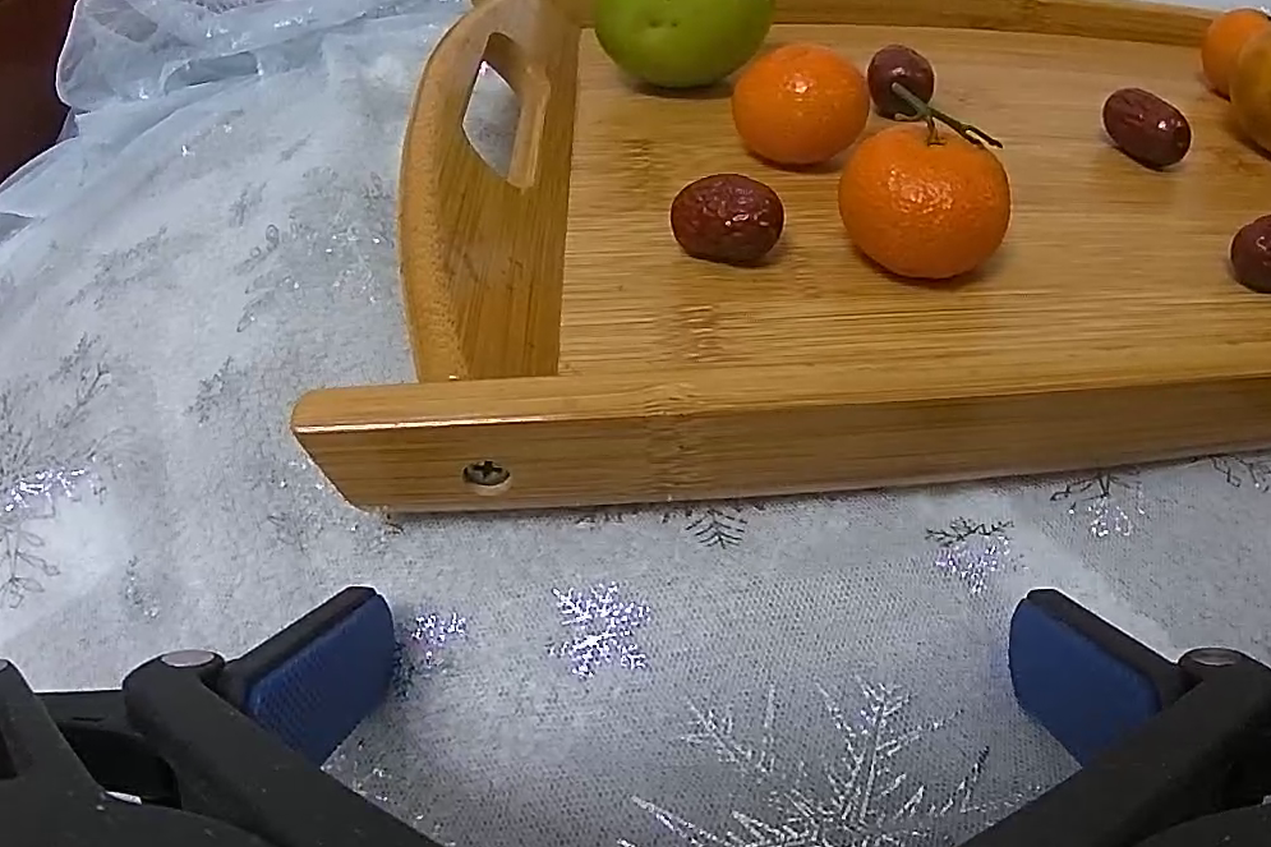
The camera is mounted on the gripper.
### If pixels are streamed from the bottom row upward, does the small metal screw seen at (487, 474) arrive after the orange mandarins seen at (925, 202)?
no

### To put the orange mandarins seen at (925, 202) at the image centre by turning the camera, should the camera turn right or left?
right

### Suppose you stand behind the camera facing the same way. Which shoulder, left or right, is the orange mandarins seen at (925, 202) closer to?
right

